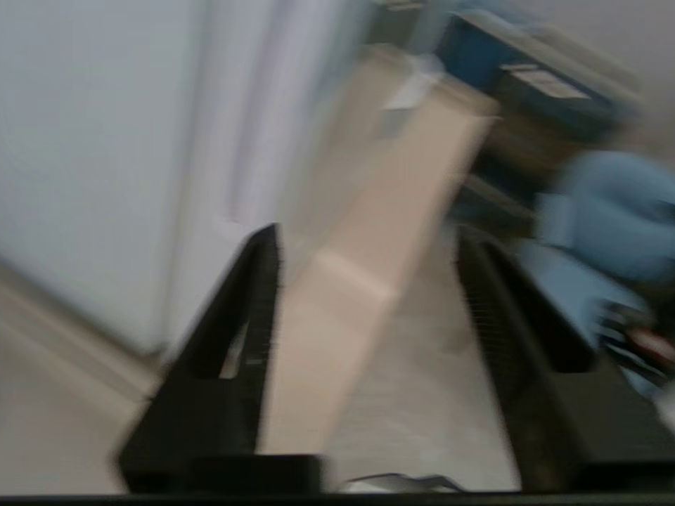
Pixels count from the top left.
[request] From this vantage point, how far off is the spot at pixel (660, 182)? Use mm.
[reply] roughly 1590 mm
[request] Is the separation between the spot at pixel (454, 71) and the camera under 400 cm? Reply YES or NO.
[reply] YES
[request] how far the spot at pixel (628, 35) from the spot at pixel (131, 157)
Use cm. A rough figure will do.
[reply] roughly 225 cm
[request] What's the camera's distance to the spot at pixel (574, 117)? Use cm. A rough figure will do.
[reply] roughly 190 cm
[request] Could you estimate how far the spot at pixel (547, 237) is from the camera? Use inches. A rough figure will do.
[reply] roughly 58 in
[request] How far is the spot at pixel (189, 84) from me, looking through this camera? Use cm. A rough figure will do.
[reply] roughly 19 cm
